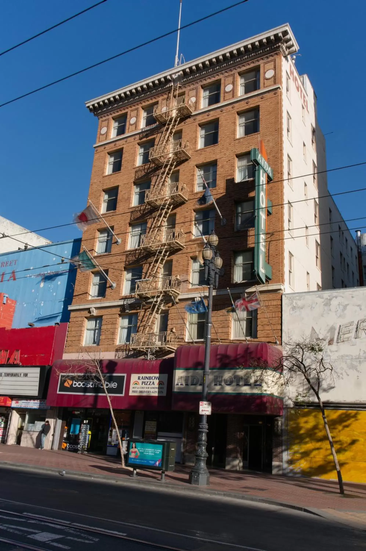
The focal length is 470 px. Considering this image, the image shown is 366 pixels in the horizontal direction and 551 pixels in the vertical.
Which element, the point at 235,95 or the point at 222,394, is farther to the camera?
the point at 235,95

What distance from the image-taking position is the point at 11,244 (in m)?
45.4

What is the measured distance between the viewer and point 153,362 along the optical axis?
26.3m

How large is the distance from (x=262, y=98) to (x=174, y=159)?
6902 millimetres

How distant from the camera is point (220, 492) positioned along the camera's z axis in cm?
1566

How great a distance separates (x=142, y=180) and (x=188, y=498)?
76.9 feet

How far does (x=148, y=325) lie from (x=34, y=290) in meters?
13.3

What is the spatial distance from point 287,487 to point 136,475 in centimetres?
600

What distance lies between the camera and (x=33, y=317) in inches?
1447

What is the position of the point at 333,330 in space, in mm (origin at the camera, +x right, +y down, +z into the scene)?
(7494, 2736, 23328)

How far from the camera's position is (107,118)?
124 ft

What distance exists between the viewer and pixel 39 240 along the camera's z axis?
4825 centimetres

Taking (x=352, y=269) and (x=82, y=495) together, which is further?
(x=352, y=269)

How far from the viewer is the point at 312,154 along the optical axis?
35625 mm

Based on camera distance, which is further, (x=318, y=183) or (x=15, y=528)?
(x=318, y=183)

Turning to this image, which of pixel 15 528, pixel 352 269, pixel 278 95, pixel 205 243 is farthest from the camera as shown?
pixel 352 269

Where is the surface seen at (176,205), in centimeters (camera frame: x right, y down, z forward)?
(-42, -461, 3094)

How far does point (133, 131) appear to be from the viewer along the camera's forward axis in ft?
116

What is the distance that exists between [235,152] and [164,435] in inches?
700

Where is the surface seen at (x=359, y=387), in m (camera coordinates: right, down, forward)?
(8.32, 5.27, 21.98)

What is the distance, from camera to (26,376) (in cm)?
3219

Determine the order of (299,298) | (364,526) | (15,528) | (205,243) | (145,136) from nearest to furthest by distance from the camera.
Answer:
(15,528), (364,526), (205,243), (299,298), (145,136)

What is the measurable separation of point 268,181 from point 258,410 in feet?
43.6
